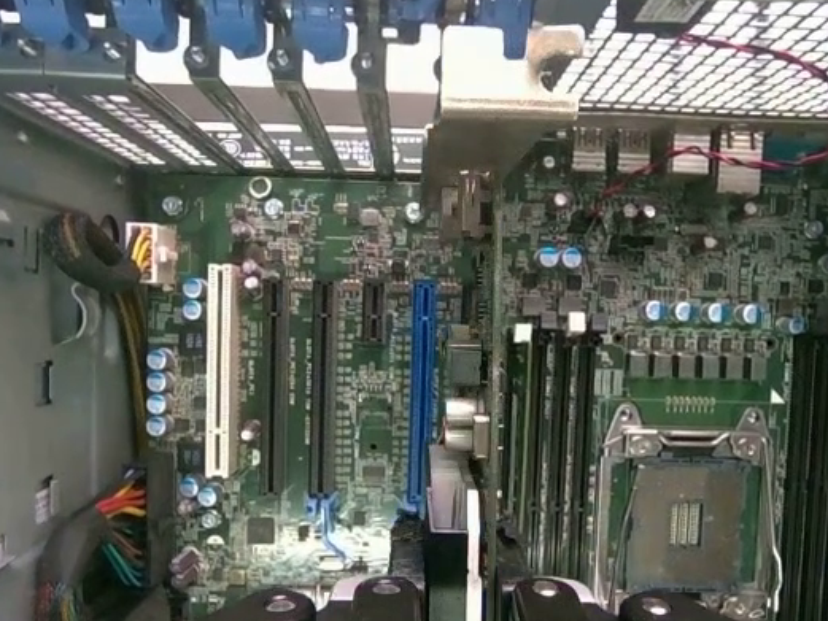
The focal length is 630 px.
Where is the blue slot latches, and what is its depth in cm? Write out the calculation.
Pixel: (237, 13)
Endpoints: (205, 19), (261, 9)
Size in the image = sqrt((261 - 205)**2 + (19 - 9)**2) = 57 px
True size ~ 1.3 cm
Depth = focal length * true size / size in the image = 630 * 1.3 / 57 = 14.4 cm
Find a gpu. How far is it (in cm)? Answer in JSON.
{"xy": [452, 594], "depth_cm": 12.8}
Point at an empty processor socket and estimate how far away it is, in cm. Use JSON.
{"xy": [688, 515], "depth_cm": 26.9}
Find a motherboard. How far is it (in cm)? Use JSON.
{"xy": [353, 434], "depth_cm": 26.5}
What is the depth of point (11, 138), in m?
0.18
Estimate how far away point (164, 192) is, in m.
0.26
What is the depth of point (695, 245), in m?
0.26
